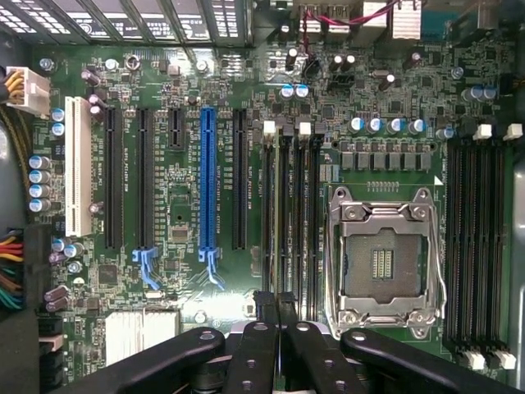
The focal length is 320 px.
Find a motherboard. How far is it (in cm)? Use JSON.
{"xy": [336, 178], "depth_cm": 21.7}
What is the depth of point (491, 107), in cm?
22.0
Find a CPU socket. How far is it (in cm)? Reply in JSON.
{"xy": [385, 282], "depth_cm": 21.7}
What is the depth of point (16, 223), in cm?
20.3
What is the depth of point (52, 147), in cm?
20.9
